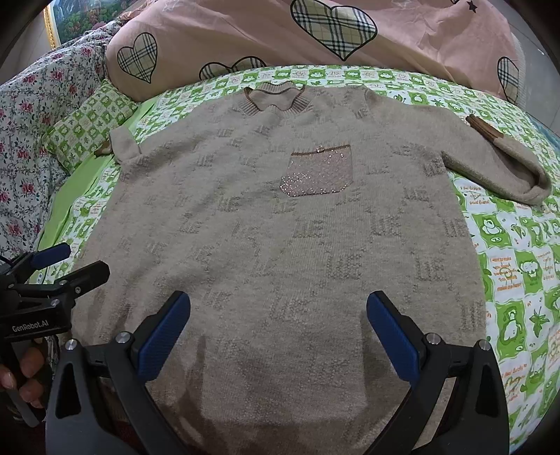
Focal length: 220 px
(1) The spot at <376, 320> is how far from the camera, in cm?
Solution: About 9.5 cm
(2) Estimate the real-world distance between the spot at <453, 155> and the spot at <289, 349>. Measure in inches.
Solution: About 10.3 in
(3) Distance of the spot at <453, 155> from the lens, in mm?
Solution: About 178 mm
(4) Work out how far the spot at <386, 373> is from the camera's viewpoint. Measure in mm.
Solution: About 94 mm
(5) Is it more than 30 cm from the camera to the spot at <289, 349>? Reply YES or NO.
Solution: NO
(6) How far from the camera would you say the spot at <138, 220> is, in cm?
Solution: About 21.8 cm
